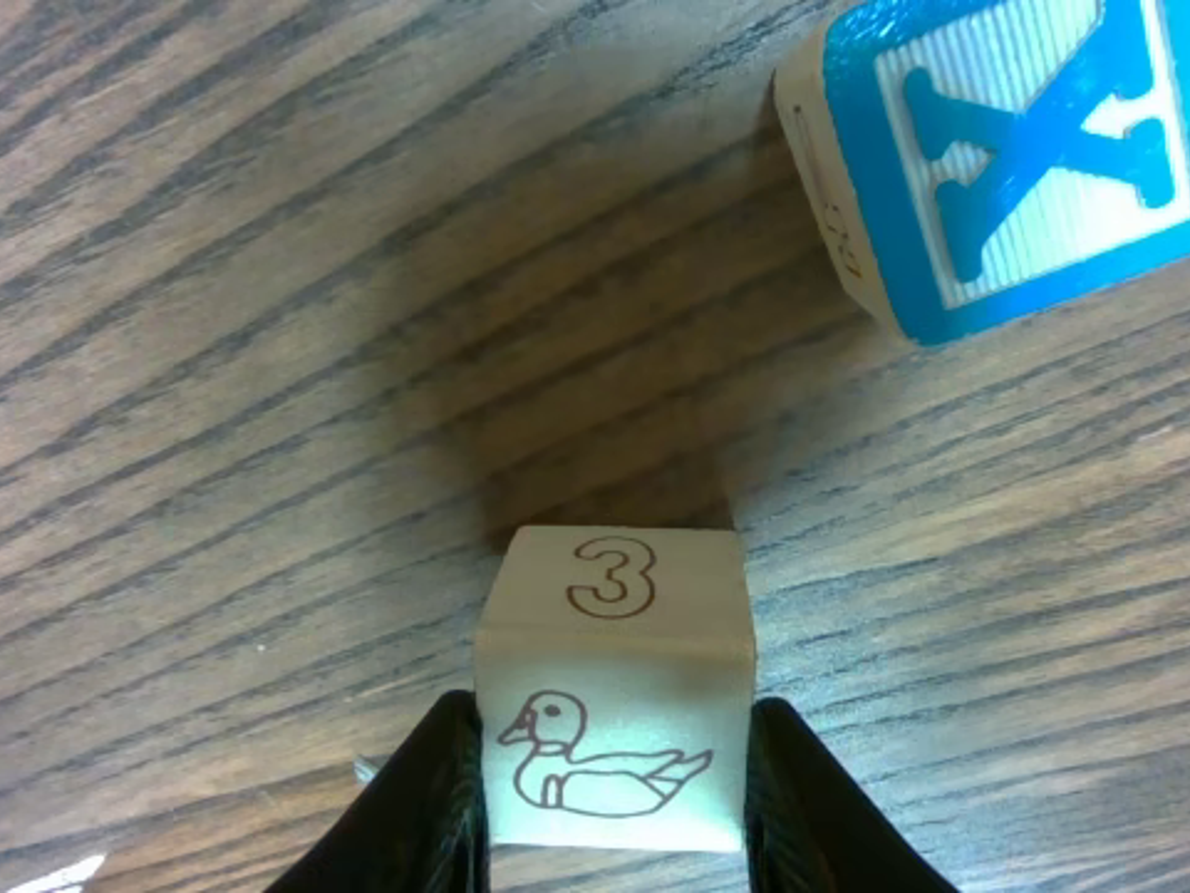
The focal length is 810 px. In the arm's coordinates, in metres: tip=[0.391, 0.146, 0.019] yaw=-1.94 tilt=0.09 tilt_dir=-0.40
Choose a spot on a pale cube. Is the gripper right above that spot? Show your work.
Pale cube: at (611, 670)
Where the gripper would land: (641, 738)
Gap right in the image ≈ -0.003 m
Gap up in the image ≈ 0.013 m
Image right, in the arm's axes = (cos(yaw), sin(yaw)) = (cos(-1.94), sin(-1.94)) = (-0.361, -0.933)
Image up, in the arm's axes = (-sin(yaw), cos(yaw)) = (0.933, -0.361)
Move = gap right × image right + gap up × image up = -0.003 × (-0.361, -0.933) + 0.013 × (0.933, -0.361) = (0.013, -0.002) m
New position = tip + move = (0.391, 0.146) + (0.013, -0.002) = (0.404, 0.144) m
Length of the move = √(0.013² + (-0.002)²) = 0.013 m
Lined up (within 0.02 m)? 0.013 < 0.02, so yes
